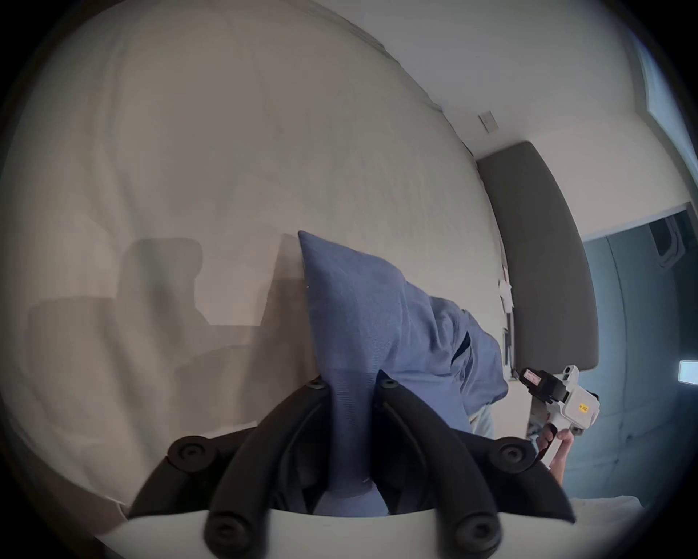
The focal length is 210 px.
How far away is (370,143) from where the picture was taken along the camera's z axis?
0.277 m

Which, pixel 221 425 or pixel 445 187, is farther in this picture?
pixel 445 187

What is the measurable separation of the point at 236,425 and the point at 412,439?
0.130 m

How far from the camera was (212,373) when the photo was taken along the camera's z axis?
11.3 cm

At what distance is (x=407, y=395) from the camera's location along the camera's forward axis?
0.079m

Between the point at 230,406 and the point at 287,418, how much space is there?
8.9cm

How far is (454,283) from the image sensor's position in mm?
332

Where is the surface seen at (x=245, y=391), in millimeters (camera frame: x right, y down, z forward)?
(-75, 79, 123)

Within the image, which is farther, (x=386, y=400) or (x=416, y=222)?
(x=416, y=222)

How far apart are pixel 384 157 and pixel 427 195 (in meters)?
0.111

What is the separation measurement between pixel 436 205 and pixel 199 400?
435 millimetres

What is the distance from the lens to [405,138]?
0.360m

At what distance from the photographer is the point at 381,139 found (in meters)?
0.301

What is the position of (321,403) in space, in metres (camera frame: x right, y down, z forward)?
(-0.012, 0.053, 0.078)

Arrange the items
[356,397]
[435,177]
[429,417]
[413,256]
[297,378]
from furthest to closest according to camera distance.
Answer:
1. [435,177]
2. [413,256]
3. [297,378]
4. [356,397]
5. [429,417]

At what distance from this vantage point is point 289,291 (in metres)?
0.162

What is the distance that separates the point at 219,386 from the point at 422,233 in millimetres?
309

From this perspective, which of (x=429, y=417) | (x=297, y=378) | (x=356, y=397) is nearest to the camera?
(x=429, y=417)

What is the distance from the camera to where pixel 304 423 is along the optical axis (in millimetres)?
63

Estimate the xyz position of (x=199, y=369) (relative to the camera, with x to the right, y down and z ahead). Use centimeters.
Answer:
(-10.2, 6.1, 10.8)

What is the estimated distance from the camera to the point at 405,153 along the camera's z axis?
33.7 centimetres

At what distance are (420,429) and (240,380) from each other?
0.124 meters

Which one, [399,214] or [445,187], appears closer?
[399,214]
